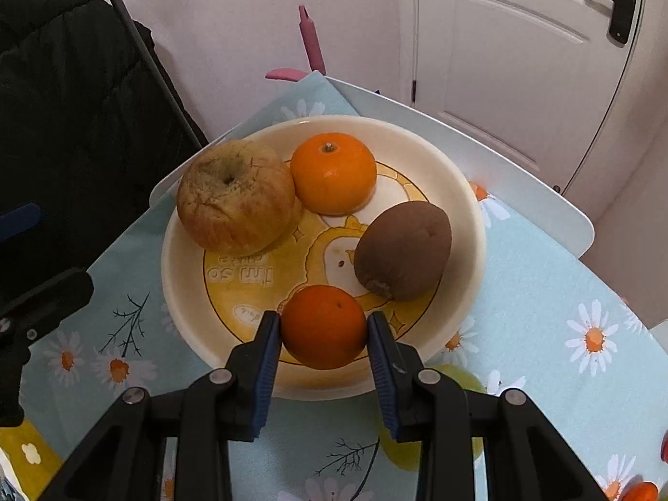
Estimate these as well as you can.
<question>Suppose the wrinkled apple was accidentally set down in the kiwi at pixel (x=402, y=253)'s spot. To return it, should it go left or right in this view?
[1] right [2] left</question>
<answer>2</answer>
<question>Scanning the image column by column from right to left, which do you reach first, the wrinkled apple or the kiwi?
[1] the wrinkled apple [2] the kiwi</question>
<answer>2</answer>
